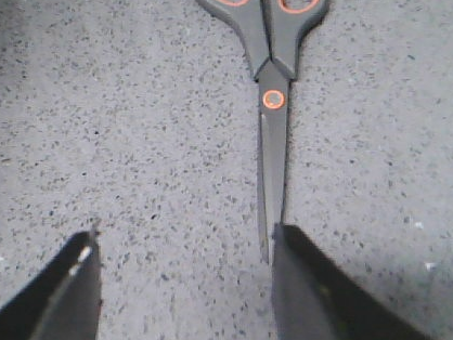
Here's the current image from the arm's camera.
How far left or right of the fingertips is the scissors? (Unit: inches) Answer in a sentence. The lateral offset of the scissors from the gripper fingertips is 2.0 inches to the right.
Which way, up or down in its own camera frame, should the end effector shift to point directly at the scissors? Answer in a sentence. For the jaws to point directly at the scissors, the camera frame direction is up.
